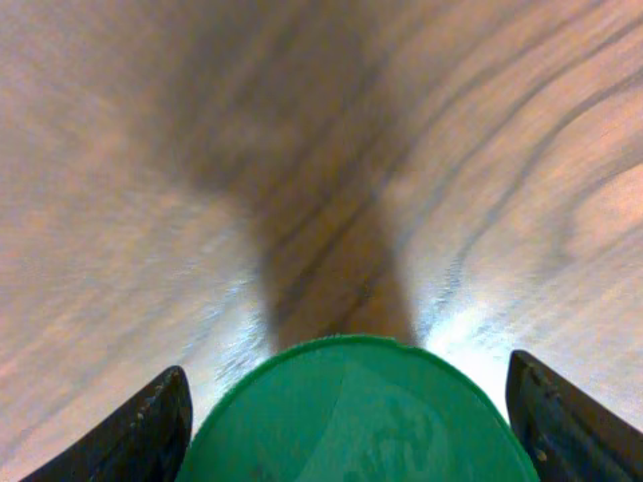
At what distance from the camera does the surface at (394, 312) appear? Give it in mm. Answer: Roughly 148mm.
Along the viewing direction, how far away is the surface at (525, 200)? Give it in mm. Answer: Roughly 137mm.
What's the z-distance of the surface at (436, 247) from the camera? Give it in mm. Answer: Roughly 142mm.
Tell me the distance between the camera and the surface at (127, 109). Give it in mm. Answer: Roughly 136mm.
